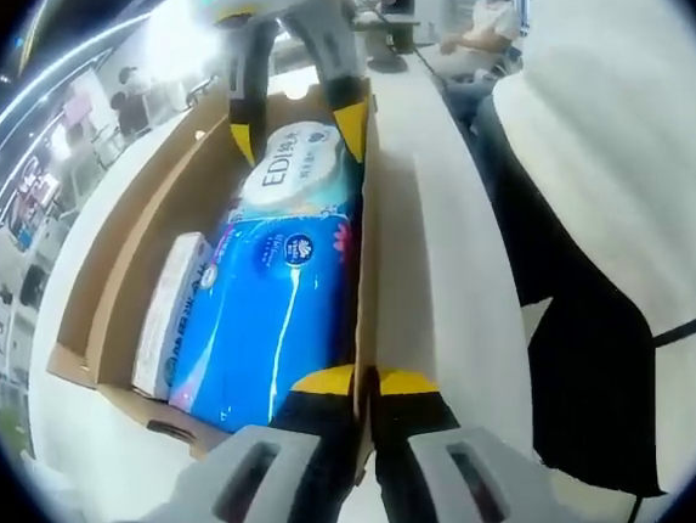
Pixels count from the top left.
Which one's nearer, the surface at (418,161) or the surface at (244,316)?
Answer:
The surface at (244,316)
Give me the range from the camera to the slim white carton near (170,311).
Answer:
12.9 cm
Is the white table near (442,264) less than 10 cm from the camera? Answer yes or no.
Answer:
No
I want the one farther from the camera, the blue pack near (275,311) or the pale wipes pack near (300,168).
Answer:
The pale wipes pack
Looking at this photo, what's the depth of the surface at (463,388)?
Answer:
13.7 cm
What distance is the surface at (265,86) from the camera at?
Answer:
16.7 cm
